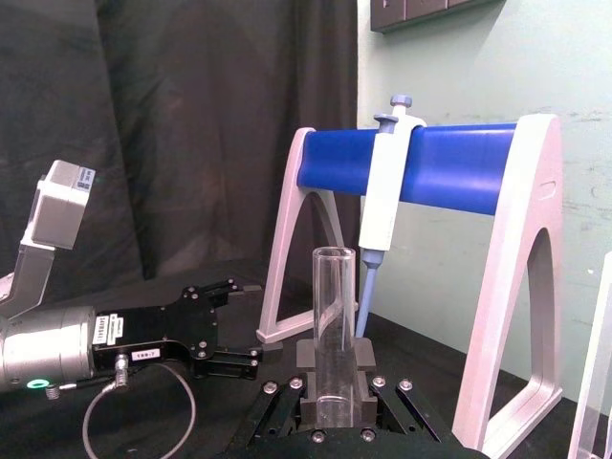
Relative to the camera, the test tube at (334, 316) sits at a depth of 13.8 centimetres.
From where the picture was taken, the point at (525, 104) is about 61.6 centimetres away.
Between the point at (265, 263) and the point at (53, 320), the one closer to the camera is the point at (53, 320).
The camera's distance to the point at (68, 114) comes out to 59.6 centimetres.
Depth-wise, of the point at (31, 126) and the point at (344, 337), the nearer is the point at (344, 337).
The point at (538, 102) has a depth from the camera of 60.2 centimetres.
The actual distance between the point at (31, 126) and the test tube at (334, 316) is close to 64.3 centimetres.
